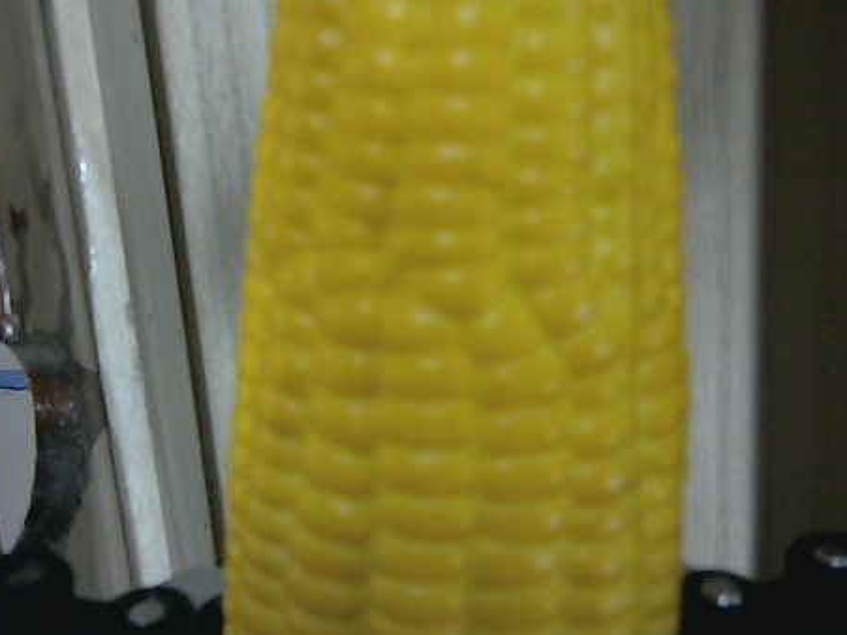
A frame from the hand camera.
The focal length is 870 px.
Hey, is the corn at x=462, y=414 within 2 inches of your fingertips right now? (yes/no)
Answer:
No
